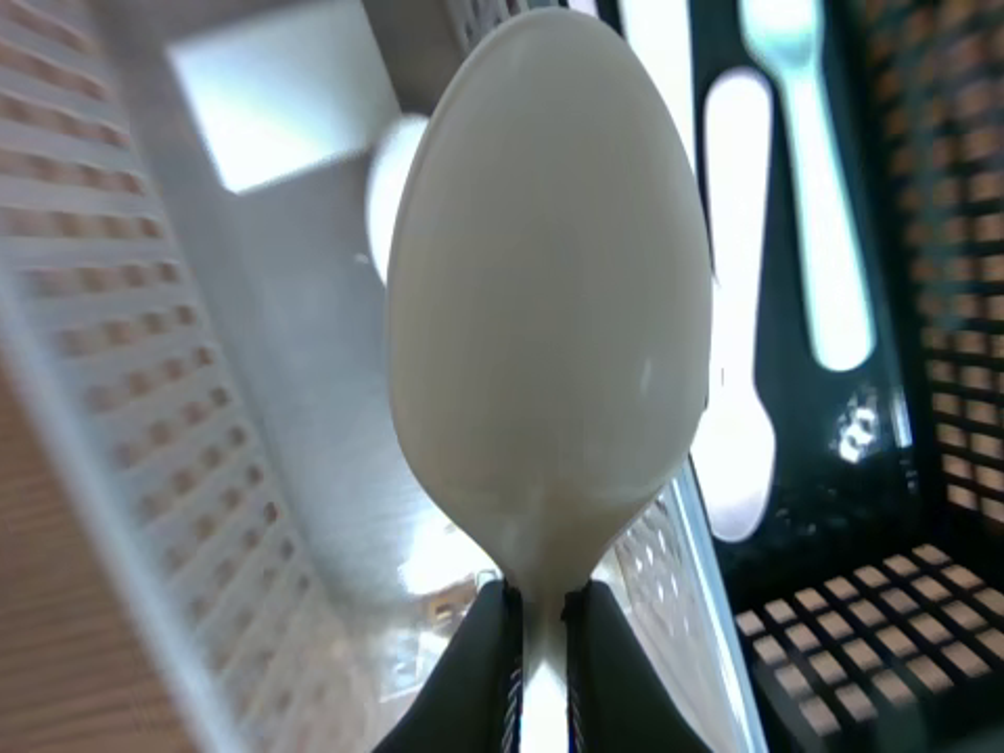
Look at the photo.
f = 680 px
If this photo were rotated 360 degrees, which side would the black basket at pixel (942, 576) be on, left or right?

Right

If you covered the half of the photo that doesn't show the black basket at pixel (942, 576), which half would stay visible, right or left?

Right

